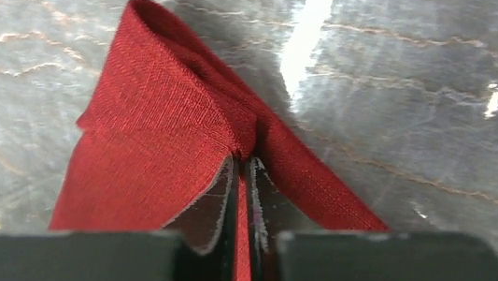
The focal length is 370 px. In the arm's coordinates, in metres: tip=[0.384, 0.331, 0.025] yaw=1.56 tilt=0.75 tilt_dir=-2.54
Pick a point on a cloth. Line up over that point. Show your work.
Cloth: pixel (169, 110)
Where the gripper would land: (254, 156)
Gap right in the picture ≈ -0.039 m
Gap up in the picture ≈ 0.017 m
Picture right, in the arm's axes = (cos(yaw), sin(yaw)) = (cos(1.56), sin(1.56)) = (0.011, 1.000)
Picture up, in the arm's axes = (-sin(yaw), cos(yaw)) = (-1.000, 0.011)
Move = gap right · picture right + gap up · picture up = -0.039 · (0.011, 1.000) + 0.017 · (-1.000, 0.011) = (-0.017, -0.039) m
Goal = tip + move = (0.384, 0.331) + (-0.017, -0.039) = (0.367, 0.292) m
Distance to move = √((-0.017)² + (-0.039)²) = 0.043 m
Lined up to begin with (within 0.02 m)? 0.043 ≥ 0.02, so no
